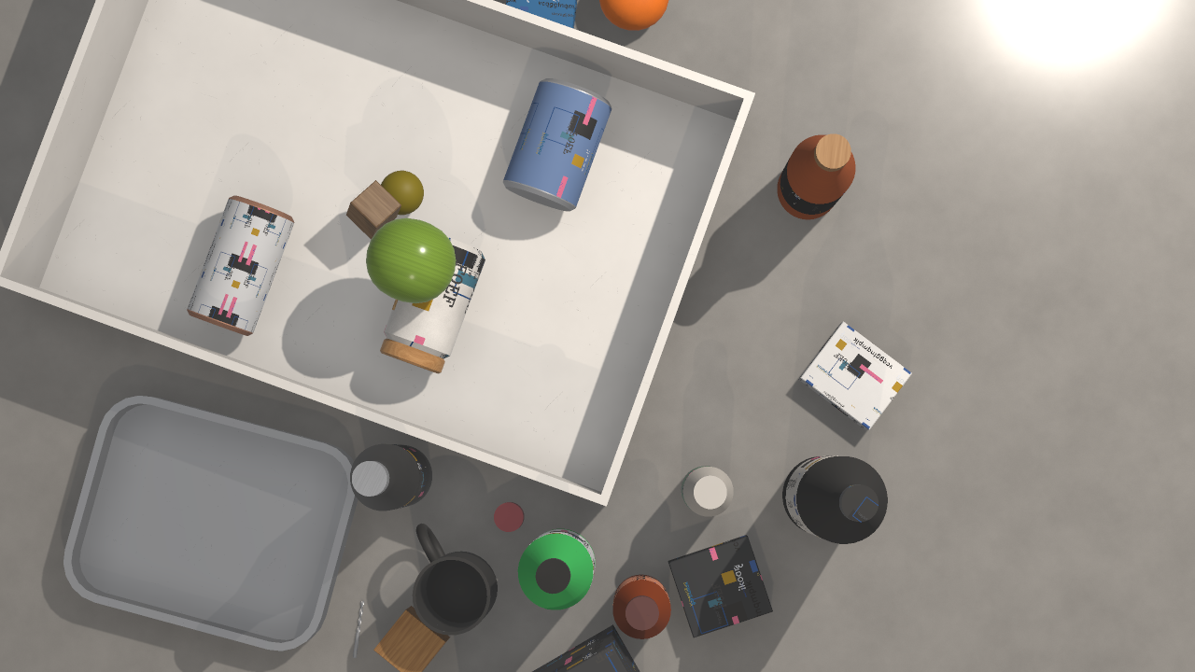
What's the camera's distance to the box @ 720,586? A rough figure will do.
1.8 m.

Find the real distance, not the image one, between the box @ 720,586 and the bottle @ 556,569. A rough figure will do.
0.2 m.

Now find how far the spot at 557,157 is from the spot at 63,462. A rough figure will do.
0.6 m.

What's the camera's distance to the spot at 557,157? A rough figure will do.
1.8 m.

